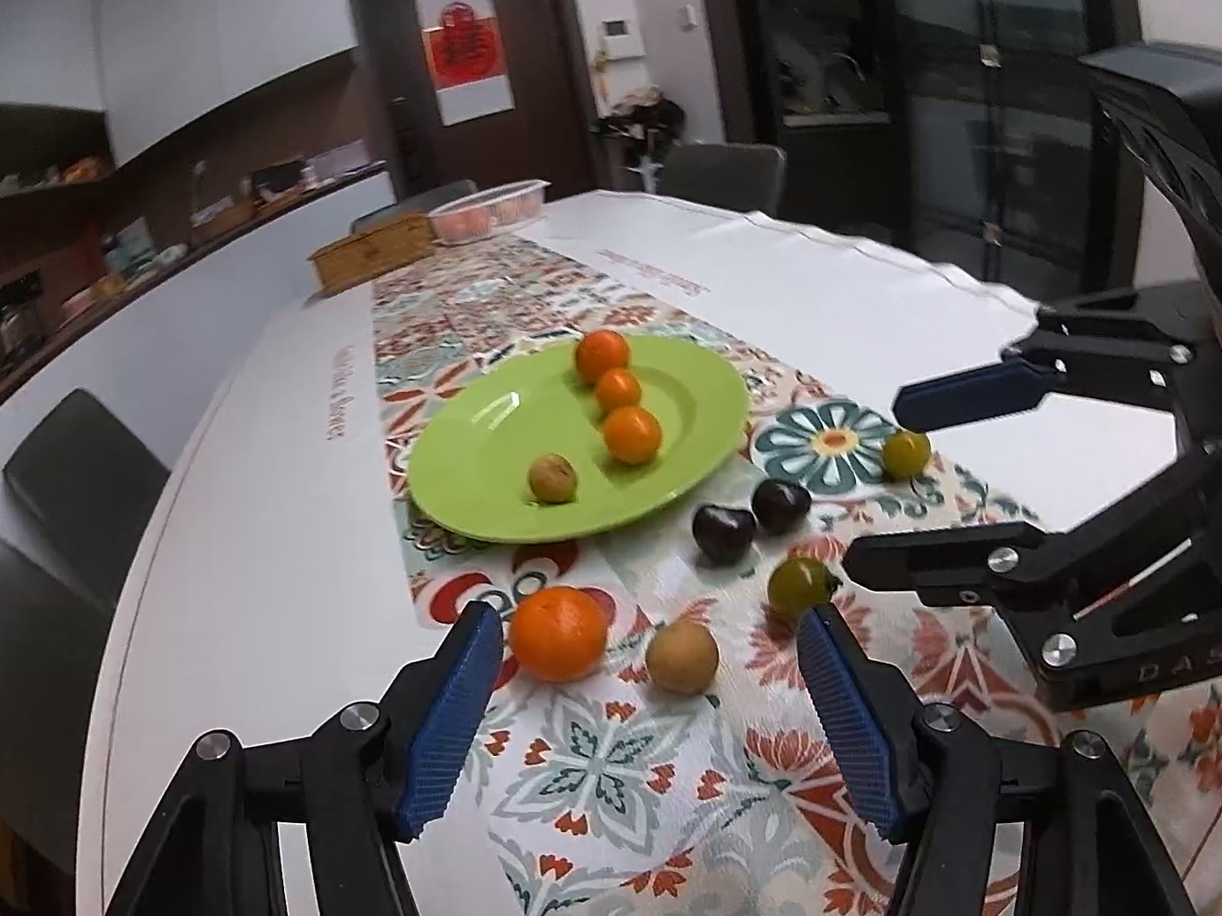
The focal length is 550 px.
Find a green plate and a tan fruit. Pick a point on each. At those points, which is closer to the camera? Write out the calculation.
Green plate: pixel (515, 436), depth ≈ 35.7 cm
Tan fruit: pixel (682, 654), depth ≈ 19.1 cm
Compare the depths: 19.1 < 35.7
Answer: tan fruit
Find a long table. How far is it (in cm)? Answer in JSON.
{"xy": [240, 541], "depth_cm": 33.1}
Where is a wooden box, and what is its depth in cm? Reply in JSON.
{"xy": [372, 257], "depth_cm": 94.1}
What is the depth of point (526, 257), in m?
0.782
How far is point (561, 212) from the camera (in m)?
1.064
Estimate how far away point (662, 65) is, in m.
1.934
